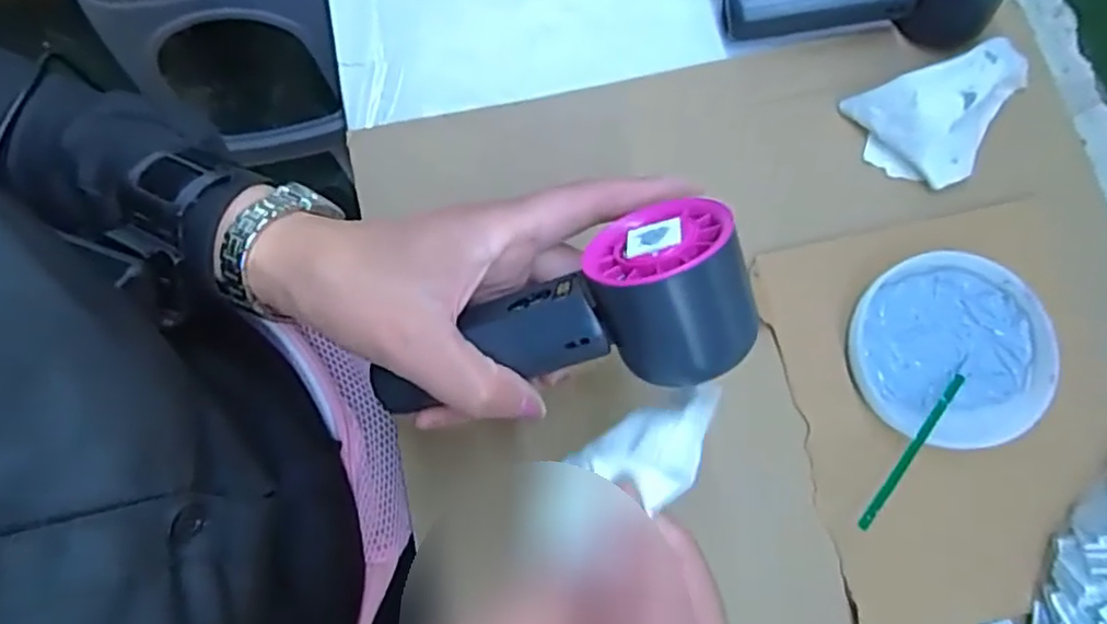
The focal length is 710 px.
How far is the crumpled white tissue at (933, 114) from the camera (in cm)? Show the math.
Endpoints: (862, 154), (1025, 86)
True size ≈ 9.9 cm
Apparent size = √((1025 − 862)² + (154 − 86)²) = 177 px
Distance = focal length × true size / apparent size = 710 × 9.9 / 177 = 39.7 cm
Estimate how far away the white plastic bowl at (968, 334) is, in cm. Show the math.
Endpoints: (846, 351), (1058, 351)
True size ≈ 11.2 cm
Apparent size = 1058 − 846 = 212 px
Distance = focal length × true size / apparent size = 710 × 11.2 / 212 = 37.5 cm
